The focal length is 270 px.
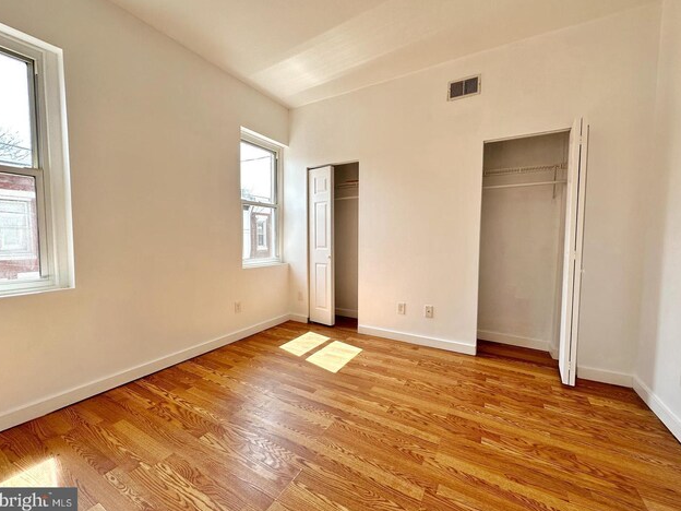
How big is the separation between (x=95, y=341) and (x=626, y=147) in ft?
14.1

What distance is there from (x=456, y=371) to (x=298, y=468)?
5.30 ft

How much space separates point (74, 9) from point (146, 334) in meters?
2.41

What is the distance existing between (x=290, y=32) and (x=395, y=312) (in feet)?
9.47

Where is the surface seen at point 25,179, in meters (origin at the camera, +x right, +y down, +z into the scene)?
(-2.06, -0.50, 1.80)

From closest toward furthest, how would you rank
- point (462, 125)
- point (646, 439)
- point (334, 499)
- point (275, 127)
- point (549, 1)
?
1. point (334, 499)
2. point (646, 439)
3. point (549, 1)
4. point (462, 125)
5. point (275, 127)

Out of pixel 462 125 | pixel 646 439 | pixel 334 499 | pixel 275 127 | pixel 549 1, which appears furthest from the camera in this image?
pixel 275 127

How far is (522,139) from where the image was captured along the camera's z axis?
114 inches

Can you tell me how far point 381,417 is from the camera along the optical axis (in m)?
1.81

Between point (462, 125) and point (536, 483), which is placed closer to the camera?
point (536, 483)

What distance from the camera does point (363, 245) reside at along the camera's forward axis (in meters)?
3.29

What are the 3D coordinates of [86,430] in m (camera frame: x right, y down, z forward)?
(-1.54, 1.06, 1.68)

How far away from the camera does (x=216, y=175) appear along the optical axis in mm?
2860

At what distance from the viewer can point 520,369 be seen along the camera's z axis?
97.4 inches

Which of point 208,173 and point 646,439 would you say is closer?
point 646,439

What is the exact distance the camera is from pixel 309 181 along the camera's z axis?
3.67 m

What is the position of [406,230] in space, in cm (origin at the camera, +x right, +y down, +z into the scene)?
(73, -27, 302)

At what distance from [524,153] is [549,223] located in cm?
78

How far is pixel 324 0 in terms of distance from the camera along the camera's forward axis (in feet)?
6.54

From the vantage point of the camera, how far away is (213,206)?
9.35 feet

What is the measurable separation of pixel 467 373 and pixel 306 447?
155 cm

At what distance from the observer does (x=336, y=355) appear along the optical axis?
2.76 meters
